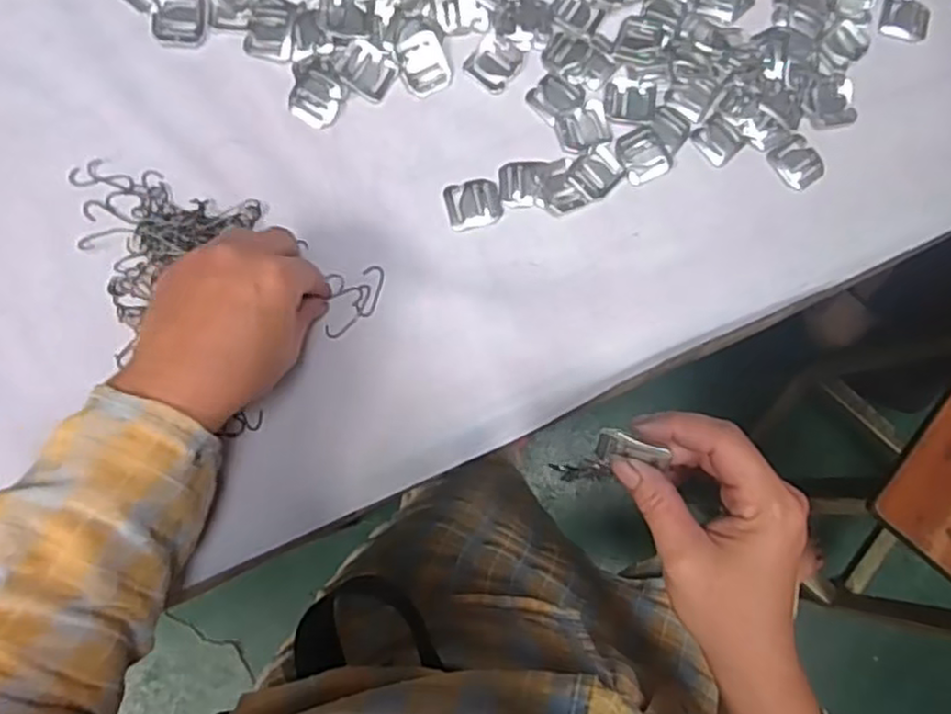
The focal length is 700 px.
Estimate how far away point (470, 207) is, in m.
0.459
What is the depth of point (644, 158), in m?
0.470
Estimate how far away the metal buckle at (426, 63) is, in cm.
46.0
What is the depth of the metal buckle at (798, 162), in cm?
48.6
